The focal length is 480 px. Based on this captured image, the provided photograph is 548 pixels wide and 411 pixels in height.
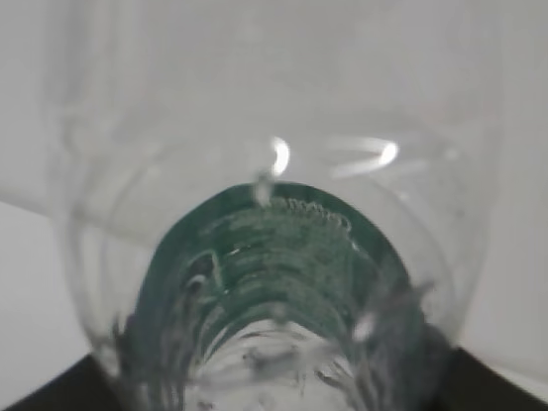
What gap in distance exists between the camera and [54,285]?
453mm

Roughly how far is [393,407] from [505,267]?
0.446 meters

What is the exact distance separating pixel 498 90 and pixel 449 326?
0.231m

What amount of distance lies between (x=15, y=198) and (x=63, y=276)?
0.162 meters

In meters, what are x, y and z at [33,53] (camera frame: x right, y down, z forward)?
(-0.244, -0.154, 0.496)

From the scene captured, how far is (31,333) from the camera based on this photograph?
39.3 cm

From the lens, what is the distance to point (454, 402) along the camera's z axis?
7.0cm

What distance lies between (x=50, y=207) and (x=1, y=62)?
159 mm

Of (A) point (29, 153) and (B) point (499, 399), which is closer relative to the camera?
(B) point (499, 399)

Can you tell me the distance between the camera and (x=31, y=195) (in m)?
0.566

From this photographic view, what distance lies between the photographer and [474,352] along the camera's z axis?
21.04 inches

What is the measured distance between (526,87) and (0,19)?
1.641 ft

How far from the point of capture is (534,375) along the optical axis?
20.86 inches

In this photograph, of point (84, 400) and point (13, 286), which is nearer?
point (84, 400)

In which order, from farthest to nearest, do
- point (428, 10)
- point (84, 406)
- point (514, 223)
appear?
point (514, 223)
point (428, 10)
point (84, 406)

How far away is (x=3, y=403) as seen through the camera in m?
0.329

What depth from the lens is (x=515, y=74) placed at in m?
0.409

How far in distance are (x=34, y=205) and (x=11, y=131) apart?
0.290ft

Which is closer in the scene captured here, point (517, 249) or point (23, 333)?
point (23, 333)

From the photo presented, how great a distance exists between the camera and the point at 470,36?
396 millimetres

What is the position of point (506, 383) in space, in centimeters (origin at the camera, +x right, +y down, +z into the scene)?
(3.5, 2.7, 7.4)

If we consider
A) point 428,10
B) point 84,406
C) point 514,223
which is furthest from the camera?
point 514,223

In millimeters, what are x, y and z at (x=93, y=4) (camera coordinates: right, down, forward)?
(-154, -171, 414)
